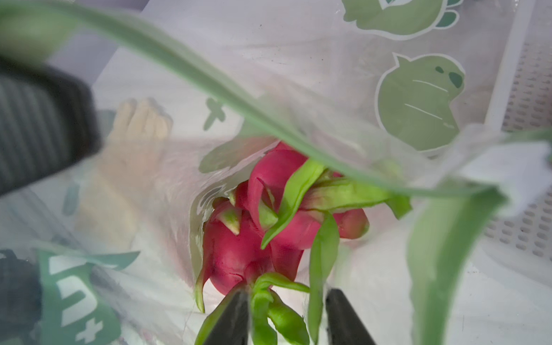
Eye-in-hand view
**Question:** Can you tell how far the spot at (431,109) is from the camera? In cm, please. Round it.
**Answer:** 25 cm

**Question:** Can you tell how far the spot at (234,309) is from the camera? In cm, please. Round it.
**Answer:** 8 cm

**Question:** Can you tell how far the spot at (539,90) is from the camera? In cm, please. Round it.
**Answer:** 29 cm

**Question:** Can you tell how far the spot at (242,53) is from the camera? In cm, please. Round it.
**Answer:** 44 cm

**Question:** Can you tell how far the spot at (223,21) is from the camera? In cm, please. Round it.
**Answer:** 47 cm

**Question:** Can you tell how far the spot at (179,344) is from the camera? In cm, please. Round it.
**Answer:** 35 cm

**Question:** The spot at (539,90) to the spot at (234,309), how far? In cm, please. Round it.
**Answer:** 43 cm

